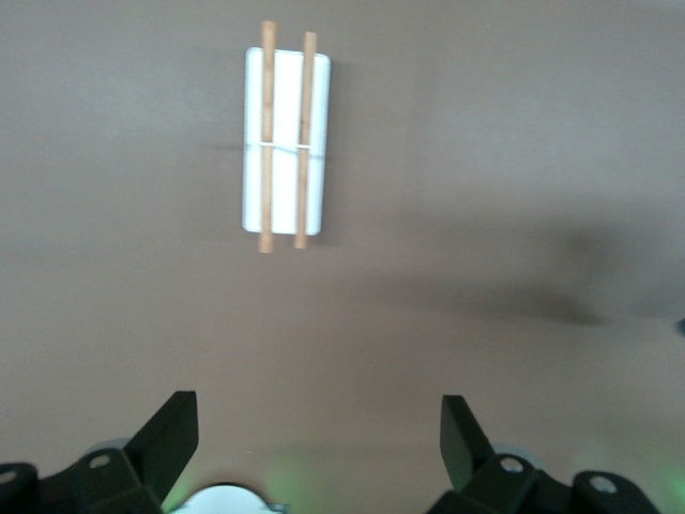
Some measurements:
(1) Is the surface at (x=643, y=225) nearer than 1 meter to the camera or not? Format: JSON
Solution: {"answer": true}
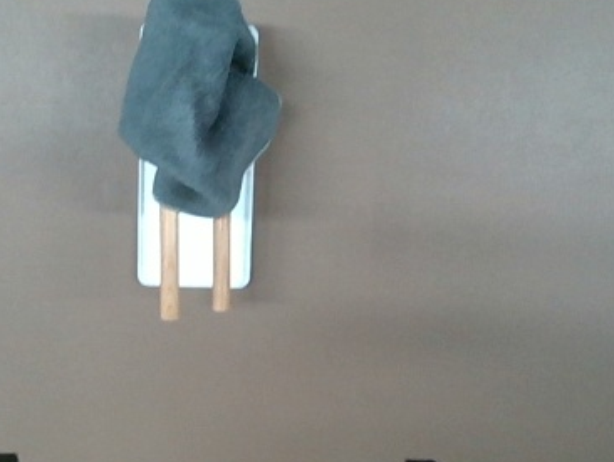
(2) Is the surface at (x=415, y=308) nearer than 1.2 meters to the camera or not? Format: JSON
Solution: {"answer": true}
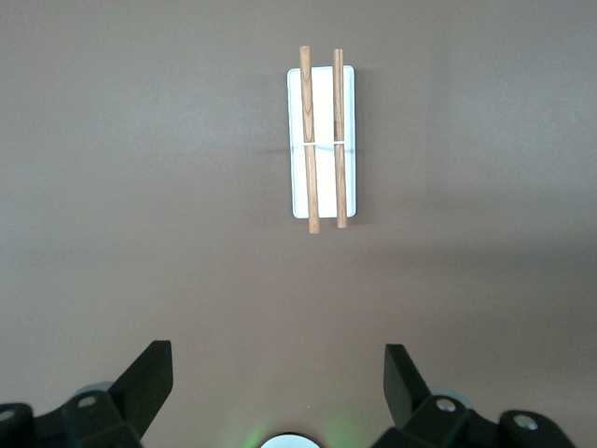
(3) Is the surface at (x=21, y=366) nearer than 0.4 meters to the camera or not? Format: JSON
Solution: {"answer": false}
